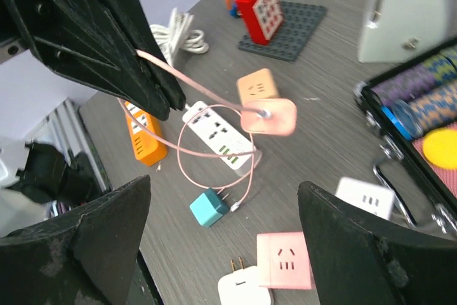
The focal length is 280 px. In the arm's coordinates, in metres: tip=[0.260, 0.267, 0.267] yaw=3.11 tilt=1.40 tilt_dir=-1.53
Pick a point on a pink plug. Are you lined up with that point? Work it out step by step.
Pink plug: pixel (284, 266)
Spot straight below the gripper: (288, 246)
Offset right in the picture ~ -0.008 m
Offset up in the picture ~ -0.021 m
Picture right, in the arm's axes = (cos(yaw), sin(yaw)) = (cos(3.11), sin(3.11)) = (-1.000, 0.032)
Picture up, in the arm's axes = (-sin(yaw), cos(yaw)) = (-0.032, -1.000)
Move = offset right * picture right + offset up * picture up = -0.008 * (-1.000, 0.032) + (-0.021) * (-0.032, -1.000) = (0.009, 0.021) m
Goal = tip + move = (0.260, 0.267) + (0.009, 0.021) = (0.269, 0.288) m
Length of the move = sqrt(0.009**2 + 0.021**2) = 0.023 m
Lined up (within 0.02 m)? 0.023 >= 0.02, so no
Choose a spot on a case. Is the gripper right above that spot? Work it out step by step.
Case: pixel (454, 218)
Spot straight below the gripper: (288, 246)
Offset right in the picture ~ 0.168 m
Offset up in the picture ~ 0.018 m
Picture right, in the arm's axes = (cos(yaw), sin(yaw)) = (cos(3.11), sin(3.11)) = (-1.000, 0.032)
Picture up, in the arm's axes = (-sin(yaw), cos(yaw)) = (-0.032, -1.000)
Move = offset right * picture right + offset up * picture up = 0.168 * (-1.000, 0.032) + 0.018 * (-0.032, -1.000) = (-0.169, -0.013) m
Goal = tip + move = (0.260, 0.267) + (-0.169, -0.013) = (0.091, 0.254) m
Length of the move = sqrt((-0.169)**2 + (-0.013)**2) = 0.169 m
Lined up (within 0.02 m)? 0.169 >= 0.02, so no
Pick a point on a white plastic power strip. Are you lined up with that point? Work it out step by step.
White plastic power strip: pixel (222, 138)
Spot straight below the gripper: (288, 246)
Offset right in the picture ~ -0.094 m
Offset up in the picture ~ 0.176 m
Picture right, in the arm's axes = (cos(yaw), sin(yaw)) = (cos(3.11), sin(3.11)) = (-1.000, 0.032)
Picture up, in the arm's axes = (-sin(yaw), cos(yaw)) = (-0.032, -1.000)
Move = offset right * picture right + offset up * picture up = -0.094 * (-1.000, 0.032) + 0.176 * (-0.032, -1.000) = (0.088, -0.179) m
Goal = tip + move = (0.260, 0.267) + (0.088, -0.179) = (0.348, 0.088) m
Length of the move = sqrt(0.088**2 + (-0.179)**2) = 0.199 m
Lined up (within 0.02 m)? 0.199 >= 0.02, so no
